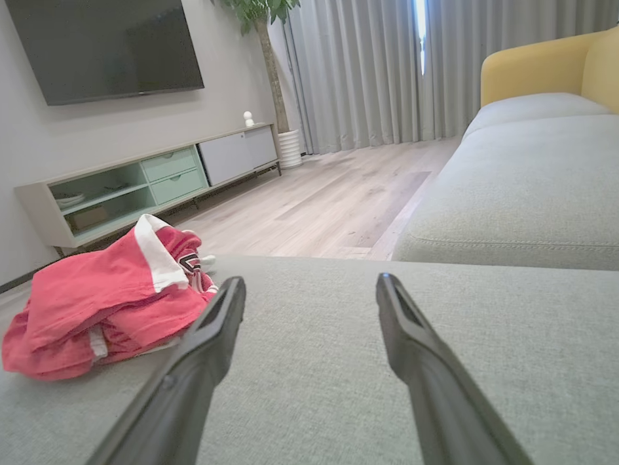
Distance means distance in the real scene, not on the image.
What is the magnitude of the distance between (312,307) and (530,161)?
636 millimetres

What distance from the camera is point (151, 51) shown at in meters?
2.282

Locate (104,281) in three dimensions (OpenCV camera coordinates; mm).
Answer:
(-203, 48, 314)

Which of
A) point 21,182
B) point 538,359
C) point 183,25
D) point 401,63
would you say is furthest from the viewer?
point 401,63

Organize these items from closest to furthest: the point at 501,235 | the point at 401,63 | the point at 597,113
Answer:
the point at 501,235 → the point at 597,113 → the point at 401,63

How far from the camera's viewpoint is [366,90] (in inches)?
137.84

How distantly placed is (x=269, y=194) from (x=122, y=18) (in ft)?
4.741

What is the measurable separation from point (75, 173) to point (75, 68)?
2.086 ft

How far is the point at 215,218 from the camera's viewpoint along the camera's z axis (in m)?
2.201

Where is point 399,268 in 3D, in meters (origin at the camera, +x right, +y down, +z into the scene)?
(0.106, 0.043, 0.383)

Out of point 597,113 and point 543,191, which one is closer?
point 543,191

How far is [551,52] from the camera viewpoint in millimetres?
2032

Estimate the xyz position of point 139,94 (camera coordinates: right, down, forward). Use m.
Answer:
(-1.139, -0.926, 2.222)

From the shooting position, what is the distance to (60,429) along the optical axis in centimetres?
24.2

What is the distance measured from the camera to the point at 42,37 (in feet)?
5.667

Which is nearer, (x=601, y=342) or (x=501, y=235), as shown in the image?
(x=601, y=342)

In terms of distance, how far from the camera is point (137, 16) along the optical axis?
2.197m

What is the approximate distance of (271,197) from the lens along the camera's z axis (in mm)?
2435

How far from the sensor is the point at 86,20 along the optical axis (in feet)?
6.277

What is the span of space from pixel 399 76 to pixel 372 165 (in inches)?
46.21

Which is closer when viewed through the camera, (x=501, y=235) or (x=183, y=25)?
(x=501, y=235)

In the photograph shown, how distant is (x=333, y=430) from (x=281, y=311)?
149 mm

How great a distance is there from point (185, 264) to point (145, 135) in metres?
2.310
